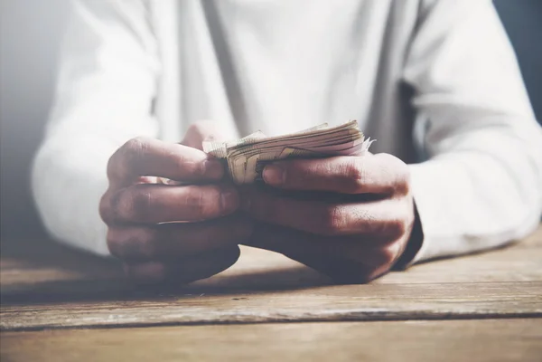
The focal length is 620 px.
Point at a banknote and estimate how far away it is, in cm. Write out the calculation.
Location: (287, 147)
Opposite edges: (204, 151), (372, 140)
Span in pixels = √((372 - 204)² + (151 - 140)²) = 168 px
Real span ≈ 9.8 cm
Distance from the camera = focal length · real span / span in pixels = 620 · 9.8 / 168 = 36.2 cm
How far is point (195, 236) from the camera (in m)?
0.396
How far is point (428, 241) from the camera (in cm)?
45.5
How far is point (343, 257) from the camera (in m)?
0.402
